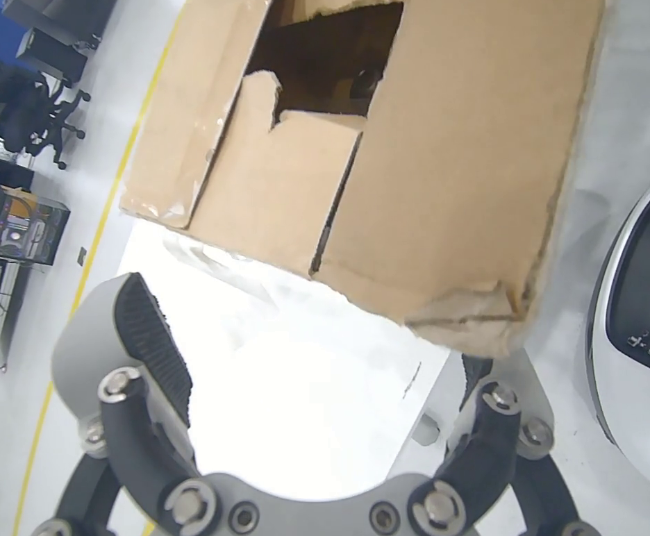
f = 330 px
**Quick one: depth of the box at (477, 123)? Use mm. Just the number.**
136

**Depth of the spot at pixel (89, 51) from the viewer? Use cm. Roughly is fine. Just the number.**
299

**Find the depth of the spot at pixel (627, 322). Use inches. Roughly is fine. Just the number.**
18

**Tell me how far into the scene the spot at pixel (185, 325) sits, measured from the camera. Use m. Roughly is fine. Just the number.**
0.48

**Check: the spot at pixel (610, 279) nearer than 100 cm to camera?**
yep

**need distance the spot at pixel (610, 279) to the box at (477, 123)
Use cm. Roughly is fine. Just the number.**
52

